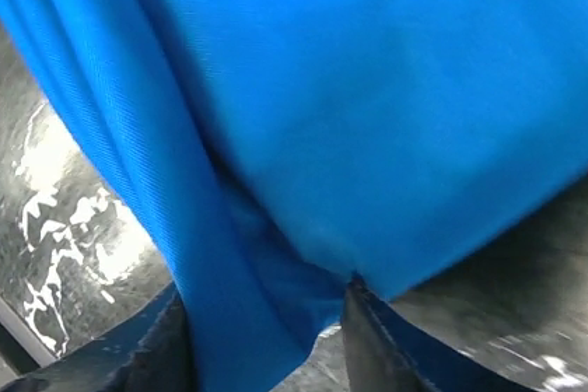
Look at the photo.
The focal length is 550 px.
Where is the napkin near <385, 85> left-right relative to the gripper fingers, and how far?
Right by 2.5 centimetres
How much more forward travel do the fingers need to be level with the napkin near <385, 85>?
1.9 centimetres
